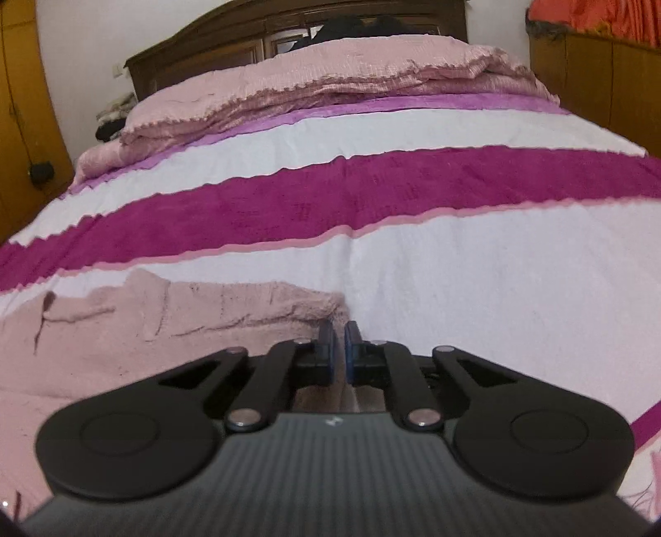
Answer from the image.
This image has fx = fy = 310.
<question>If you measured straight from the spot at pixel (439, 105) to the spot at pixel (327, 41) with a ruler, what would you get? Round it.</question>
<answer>roughly 76 cm</answer>
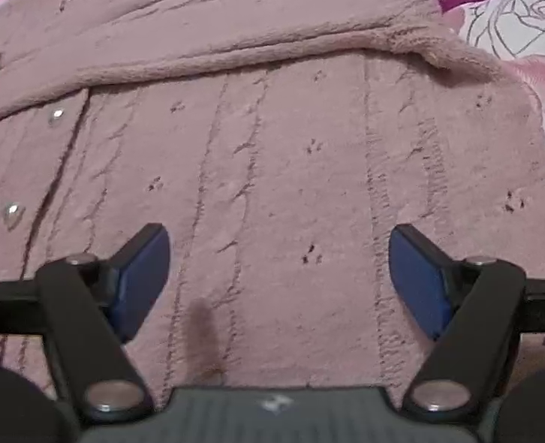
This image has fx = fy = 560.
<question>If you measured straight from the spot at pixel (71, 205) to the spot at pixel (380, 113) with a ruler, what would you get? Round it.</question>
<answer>roughly 14 cm</answer>
